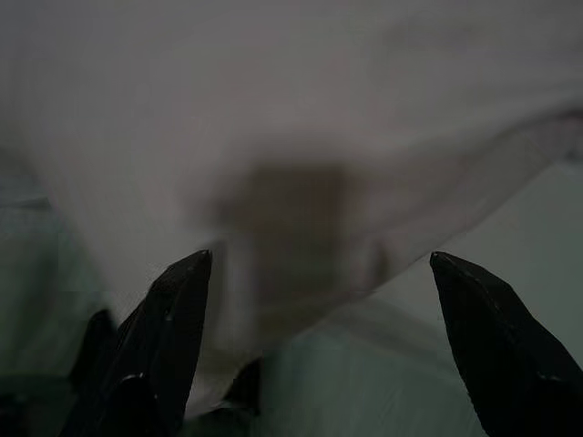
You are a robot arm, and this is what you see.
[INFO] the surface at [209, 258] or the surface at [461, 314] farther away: The surface at [209, 258].
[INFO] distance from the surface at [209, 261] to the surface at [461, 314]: 0.073 m.
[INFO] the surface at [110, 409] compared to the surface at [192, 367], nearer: The surface at [110, 409].
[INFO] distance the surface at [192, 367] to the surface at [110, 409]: 0.030 m.
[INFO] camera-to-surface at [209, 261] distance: 0.115 m.
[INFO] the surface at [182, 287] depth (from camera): 0.088 m.
